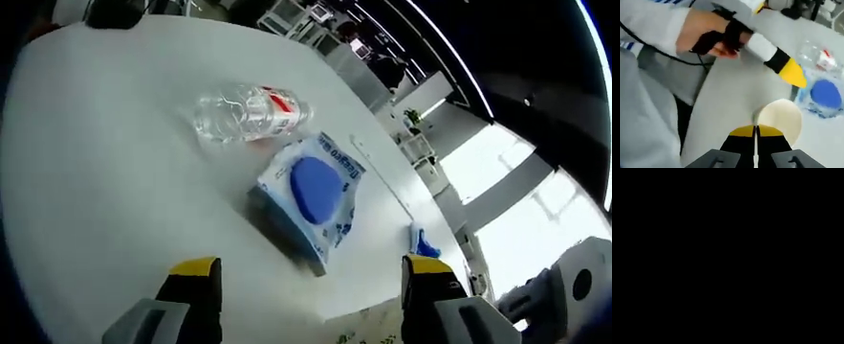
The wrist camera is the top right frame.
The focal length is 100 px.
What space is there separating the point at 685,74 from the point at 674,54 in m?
0.150

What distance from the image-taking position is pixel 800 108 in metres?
0.192

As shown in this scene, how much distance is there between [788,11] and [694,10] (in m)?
0.477

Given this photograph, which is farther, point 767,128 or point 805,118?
point 805,118

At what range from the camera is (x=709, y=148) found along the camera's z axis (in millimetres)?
186

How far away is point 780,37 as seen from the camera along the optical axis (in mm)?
299

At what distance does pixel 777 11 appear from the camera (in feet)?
1.297

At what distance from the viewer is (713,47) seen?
0.173 meters

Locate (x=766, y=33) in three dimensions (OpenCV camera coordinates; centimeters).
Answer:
(11.2, -17.6, 31.5)

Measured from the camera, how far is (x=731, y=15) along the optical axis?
111 millimetres

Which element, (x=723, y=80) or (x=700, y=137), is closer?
(x=700, y=137)

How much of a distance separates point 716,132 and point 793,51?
0.994 ft

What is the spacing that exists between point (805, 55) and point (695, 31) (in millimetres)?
288

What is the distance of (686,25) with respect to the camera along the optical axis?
0.105m

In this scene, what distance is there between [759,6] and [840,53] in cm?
41.7

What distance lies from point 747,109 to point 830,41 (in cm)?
45.7

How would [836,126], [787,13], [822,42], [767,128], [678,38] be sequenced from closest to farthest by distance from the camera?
[767,128], [678,38], [836,126], [822,42], [787,13]

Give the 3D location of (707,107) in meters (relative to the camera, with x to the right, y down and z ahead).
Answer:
(-0.056, 0.052, 0.226)

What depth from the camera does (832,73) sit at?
0.647ft

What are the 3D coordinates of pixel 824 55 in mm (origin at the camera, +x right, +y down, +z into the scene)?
(243, -74, 187)

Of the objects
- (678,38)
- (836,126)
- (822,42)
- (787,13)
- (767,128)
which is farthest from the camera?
(787,13)

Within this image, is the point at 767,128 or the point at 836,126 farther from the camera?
the point at 836,126

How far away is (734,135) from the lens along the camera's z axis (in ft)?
0.289
